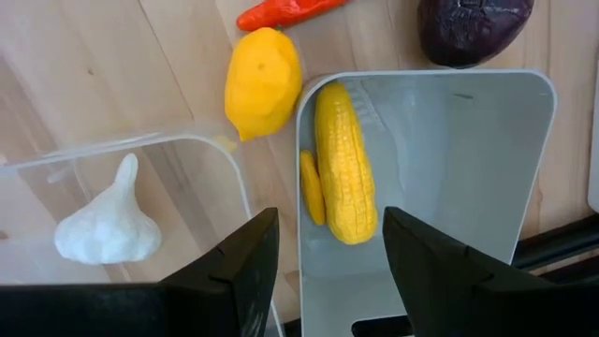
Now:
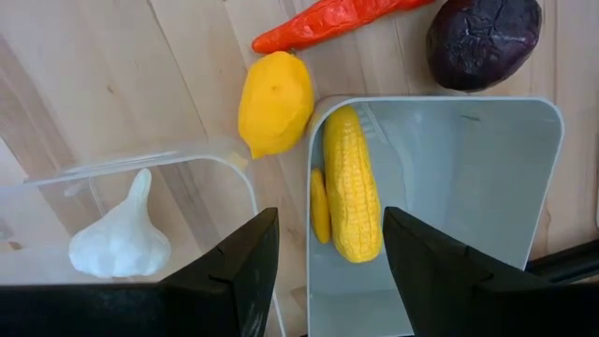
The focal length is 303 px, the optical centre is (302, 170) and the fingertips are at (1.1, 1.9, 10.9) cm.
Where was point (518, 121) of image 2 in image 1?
[511, 95]
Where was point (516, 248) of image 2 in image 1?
[505, 234]
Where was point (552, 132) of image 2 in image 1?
[544, 106]
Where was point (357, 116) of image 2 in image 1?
[347, 93]
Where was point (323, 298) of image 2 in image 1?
[317, 280]
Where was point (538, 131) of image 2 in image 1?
[530, 106]
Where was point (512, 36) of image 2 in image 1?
[505, 7]
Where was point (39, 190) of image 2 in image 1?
[20, 176]
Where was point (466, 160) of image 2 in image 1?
[458, 137]
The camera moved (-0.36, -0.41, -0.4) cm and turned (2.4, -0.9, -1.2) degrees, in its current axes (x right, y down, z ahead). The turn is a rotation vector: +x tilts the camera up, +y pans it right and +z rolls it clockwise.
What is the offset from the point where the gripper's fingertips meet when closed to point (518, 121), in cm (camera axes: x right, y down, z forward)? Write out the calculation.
Match in image 1: (511, 95)
Lens distortion: small
Corrected for the turn = (511, 95) rotated by (-2.4, 0.9, 1.2) degrees = (518, 112)
Parallax in y = 112 - 121 = -9 px, too small to triangulate
Depth ~ 17.4 cm
Right of the camera ~ 12.6 cm
Down from the camera ~ -2.9 cm
Offset = (right, down, depth) - fingertips = (12.6, -2.9, 17.4) - (1.1, 1.9, 10.9) = (11.5, -4.8, 6.5) cm
Would the fingertips close on that exact spot? no
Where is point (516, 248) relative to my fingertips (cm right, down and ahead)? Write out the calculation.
Match in image 1: (505, 234)
Lens distortion: small
Corrected for the turn = (505, 234) rotated by (-2.4, 0.9, 1.2) degrees = (513, 253)
Parallax in y = 253 - 248 = 5 px, too small to triangulate
Depth ~ 18.8 cm
Right of the camera = (x - centre x) * depth / focal length = (516 - 302) * 18.8 / 303 = 13.3 cm
Down from the camera = (y - centre y) * depth / focal length = (248 - 170) * 18.8 / 303 = 4.8 cm
Offset = (right, down, depth) - fingertips = (13.3, 4.8, 18.8) - (1.1, 1.9, 10.9) = (12.2, 2.9, 7.9) cm
Would the fingertips close on that exact spot? no
